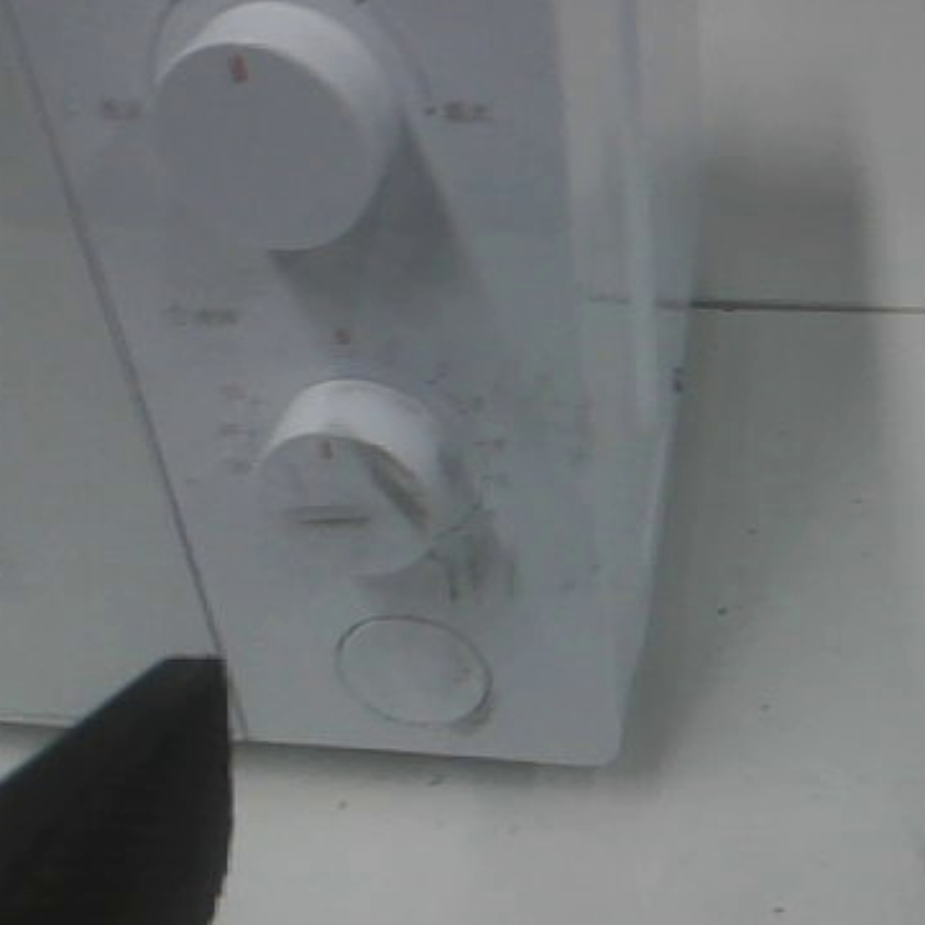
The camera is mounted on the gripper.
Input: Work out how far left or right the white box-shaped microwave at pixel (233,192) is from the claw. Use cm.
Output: left by 5.7
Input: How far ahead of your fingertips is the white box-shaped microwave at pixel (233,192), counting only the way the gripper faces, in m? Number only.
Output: 0.108
